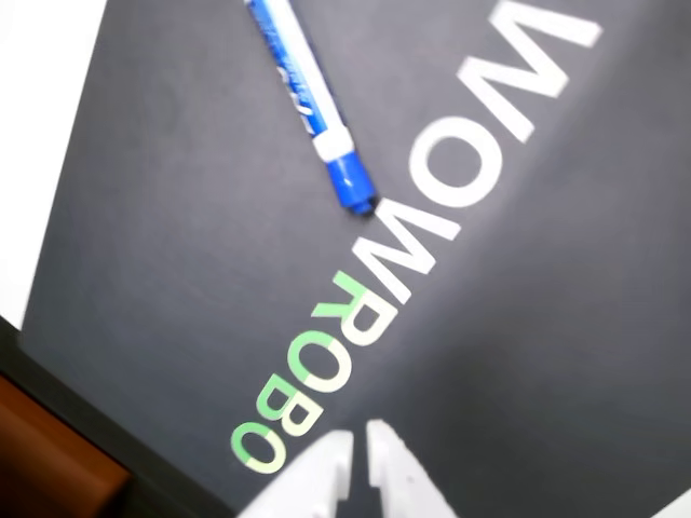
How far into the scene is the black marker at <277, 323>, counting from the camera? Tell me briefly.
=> No black marker in view, so I can't say.
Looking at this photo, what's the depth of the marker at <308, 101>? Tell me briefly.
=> I'd say 168 millimeters.
